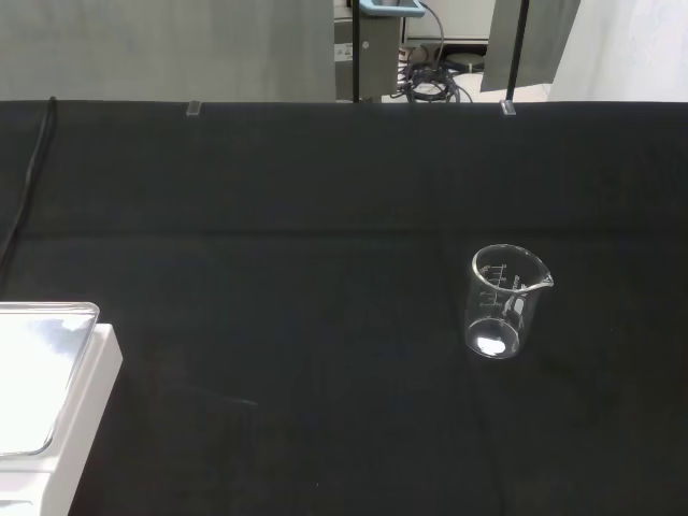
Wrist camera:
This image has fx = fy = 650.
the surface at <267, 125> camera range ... 104.7 centimeters
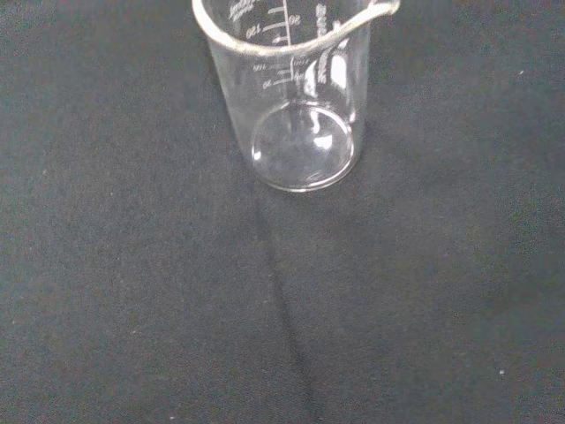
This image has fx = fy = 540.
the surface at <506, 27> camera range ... 34.7 centimeters
